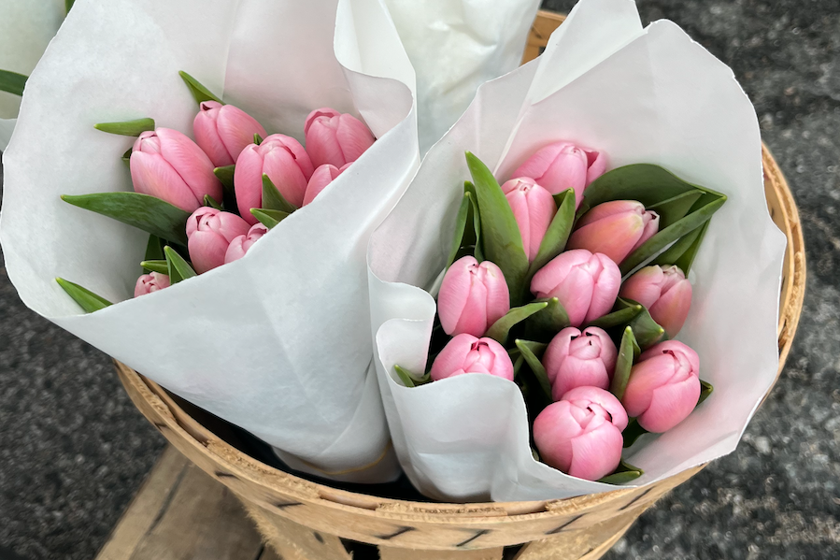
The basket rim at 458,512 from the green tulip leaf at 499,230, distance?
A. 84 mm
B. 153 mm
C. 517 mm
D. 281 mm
B
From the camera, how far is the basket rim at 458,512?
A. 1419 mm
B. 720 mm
B
